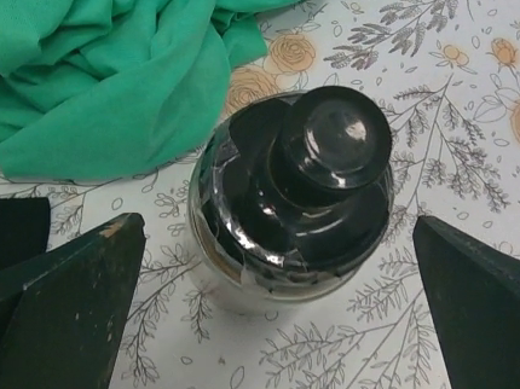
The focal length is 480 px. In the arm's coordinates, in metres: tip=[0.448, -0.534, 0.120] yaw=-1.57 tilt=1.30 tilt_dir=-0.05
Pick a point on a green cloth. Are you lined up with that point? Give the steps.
Green cloth: pixel (84, 4)
Where the gripper would land, going straight down: (278, 225)
Error right in the image: about -0.078 m
Error up in the image: about 0.095 m
Image right, in the arm's axes = (cos(yaw), sin(yaw)) = (cos(-1.57), sin(-1.57)) = (0.001, -1.000)
Image up, in the arm's axes = (-sin(yaw), cos(yaw)) = (1.000, 0.001)
Move = error right * image right + error up * image up = -0.078 * (0.001, -1.000) + 0.095 * (1.000, 0.001) = (0.095, 0.078) m
Goal = tip + move = (0.448, -0.534) + (0.095, 0.078) = (0.543, -0.456) m
Distance to move = sqrt(0.095^2 + 0.078^2) = 0.123 m
Lined up (within 0.02 m)? 0.123 >= 0.02, so no
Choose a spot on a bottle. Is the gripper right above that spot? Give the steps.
Bottle: pixel (290, 195)
Where the gripper would land, going straight down: (278, 225)
Error right in the image: about -0.003 m
Error up in the image: about -0.003 m
Image right, in the arm's axes = (cos(yaw), sin(yaw)) = (cos(-1.57), sin(-1.57)) = (0.001, -1.000)
Image up, in the arm's axes = (-sin(yaw), cos(yaw)) = (1.000, 0.001)
Move = error right * image right + error up * image up = -0.003 * (0.001, -1.000) + (-0.003) * (1.000, 0.001) = (-0.003, 0.003) m
Goal = tip + move = (0.448, -0.534) + (-0.003, 0.003) = (0.445, -0.531) m
Distance to move = sqrt((-0.003)^2 + 0.003^2) = 0.004 m
Lined up (within 0.02 m)? 0.004 < 0.02, so yes
